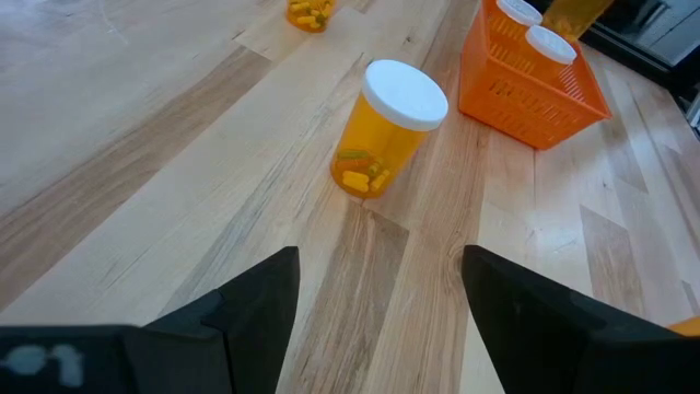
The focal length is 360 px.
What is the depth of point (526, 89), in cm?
26.9
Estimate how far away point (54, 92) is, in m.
0.181
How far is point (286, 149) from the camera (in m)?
0.214
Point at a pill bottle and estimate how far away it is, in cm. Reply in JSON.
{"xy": [399, 109], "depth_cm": 16.1}
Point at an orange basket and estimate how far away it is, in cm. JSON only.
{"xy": [540, 111], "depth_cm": 28.1}
